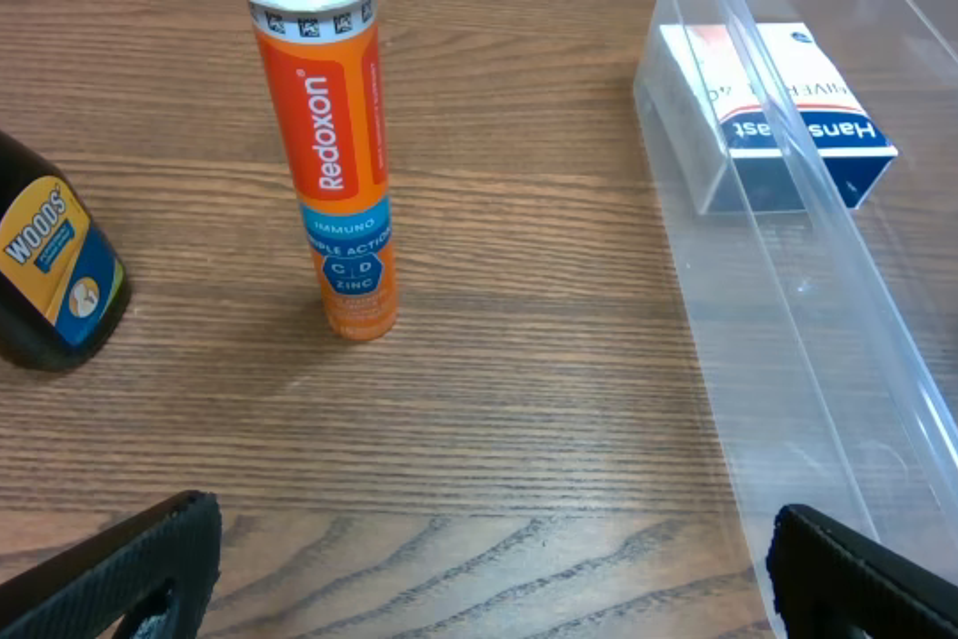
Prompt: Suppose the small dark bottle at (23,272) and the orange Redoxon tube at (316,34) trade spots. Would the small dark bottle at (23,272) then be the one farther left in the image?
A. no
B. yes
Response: A.

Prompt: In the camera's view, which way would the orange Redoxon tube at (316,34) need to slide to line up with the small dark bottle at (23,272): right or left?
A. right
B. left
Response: B.

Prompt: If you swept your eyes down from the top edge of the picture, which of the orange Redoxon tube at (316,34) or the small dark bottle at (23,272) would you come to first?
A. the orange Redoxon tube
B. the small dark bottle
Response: A.

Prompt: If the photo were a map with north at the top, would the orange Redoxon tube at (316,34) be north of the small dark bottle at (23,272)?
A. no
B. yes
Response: B.

